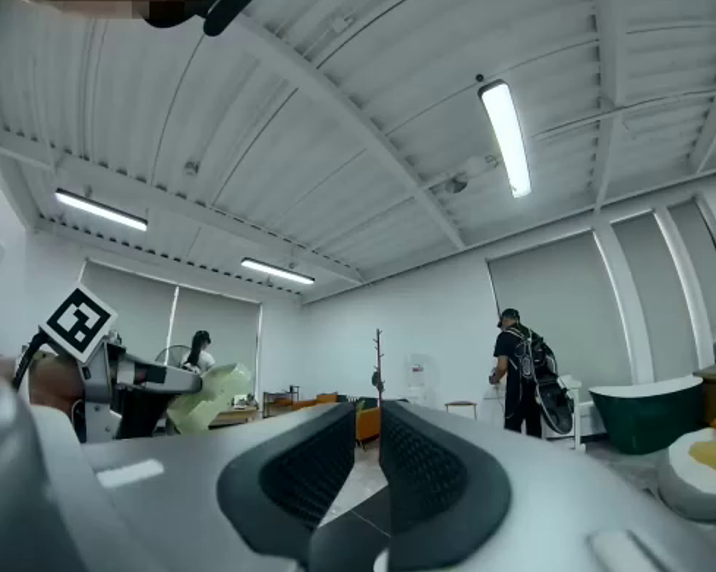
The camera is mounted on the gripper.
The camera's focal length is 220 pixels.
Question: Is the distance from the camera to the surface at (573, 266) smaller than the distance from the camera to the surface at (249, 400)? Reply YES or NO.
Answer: YES

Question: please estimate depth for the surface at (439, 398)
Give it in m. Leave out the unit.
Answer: 2.74

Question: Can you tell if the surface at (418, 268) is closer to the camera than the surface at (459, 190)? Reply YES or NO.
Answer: NO

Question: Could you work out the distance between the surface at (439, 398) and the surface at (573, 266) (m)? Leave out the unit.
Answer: 2.53

